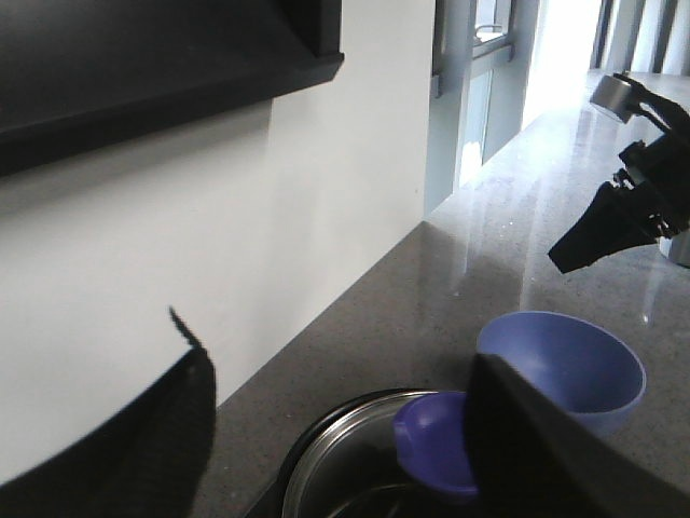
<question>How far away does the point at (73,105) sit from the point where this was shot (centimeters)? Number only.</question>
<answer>26.3</answer>
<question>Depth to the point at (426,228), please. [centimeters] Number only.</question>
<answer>89.4</answer>
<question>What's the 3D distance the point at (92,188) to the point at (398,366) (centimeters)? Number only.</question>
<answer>36.8</answer>
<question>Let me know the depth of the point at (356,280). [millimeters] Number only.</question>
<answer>747</answer>
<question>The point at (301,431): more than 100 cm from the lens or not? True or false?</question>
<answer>false</answer>
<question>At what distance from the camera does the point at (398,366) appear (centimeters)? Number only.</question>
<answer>58.5</answer>
